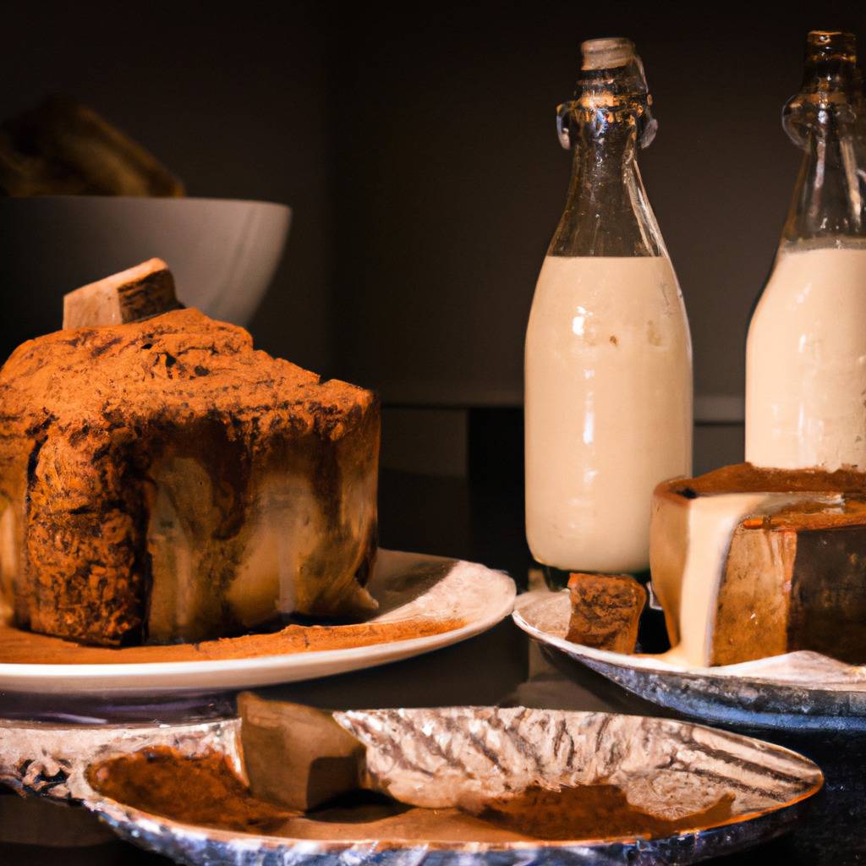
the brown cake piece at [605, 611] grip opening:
1.3 in
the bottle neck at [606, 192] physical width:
1.5 in
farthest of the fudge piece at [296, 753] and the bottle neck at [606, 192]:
the bottle neck
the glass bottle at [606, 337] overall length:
10.3 in
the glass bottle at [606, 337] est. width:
3.1 in
